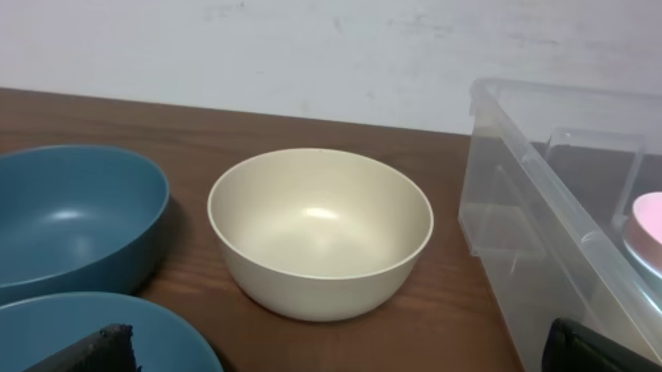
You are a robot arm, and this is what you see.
3D dist the point at (487, 281) to the point at (23, 244): 0.383 m
deeper of the point at (559, 202) and the point at (23, 244): the point at (23, 244)
distance camera to the point at (5, 147): 0.482 m
the point at (89, 286) range from camera: 0.252 m
